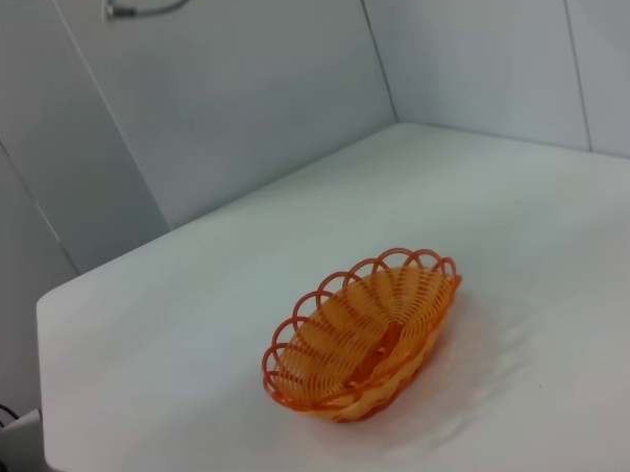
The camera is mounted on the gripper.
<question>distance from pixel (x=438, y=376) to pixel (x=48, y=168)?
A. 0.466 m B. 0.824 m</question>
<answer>B</answer>
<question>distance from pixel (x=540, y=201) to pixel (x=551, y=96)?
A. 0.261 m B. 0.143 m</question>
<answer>B</answer>
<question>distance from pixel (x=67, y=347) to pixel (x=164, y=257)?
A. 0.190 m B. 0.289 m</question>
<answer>A</answer>
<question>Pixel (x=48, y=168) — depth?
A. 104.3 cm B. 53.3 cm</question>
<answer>A</answer>
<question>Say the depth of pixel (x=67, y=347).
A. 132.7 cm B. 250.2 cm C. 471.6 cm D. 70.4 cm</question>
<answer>D</answer>
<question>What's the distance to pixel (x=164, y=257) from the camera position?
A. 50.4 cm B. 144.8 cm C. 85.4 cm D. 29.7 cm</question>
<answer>C</answer>
